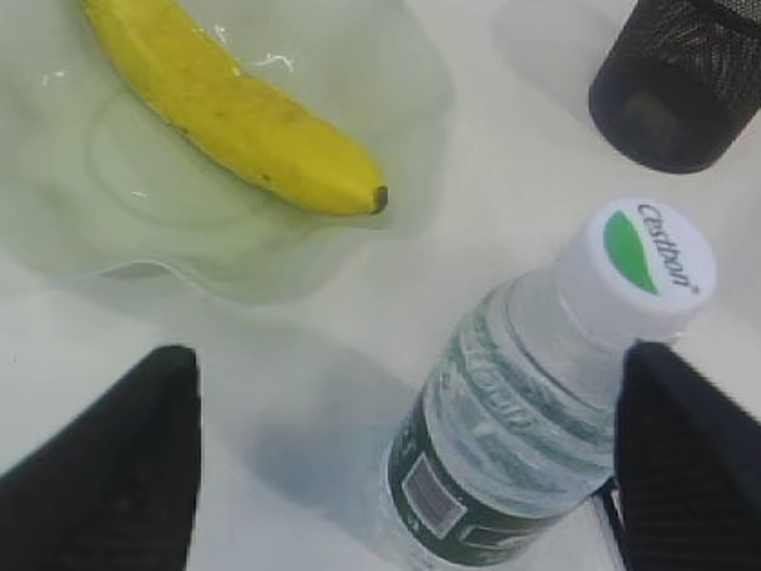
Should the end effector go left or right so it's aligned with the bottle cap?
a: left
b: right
b
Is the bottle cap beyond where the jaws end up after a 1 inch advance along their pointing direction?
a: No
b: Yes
b
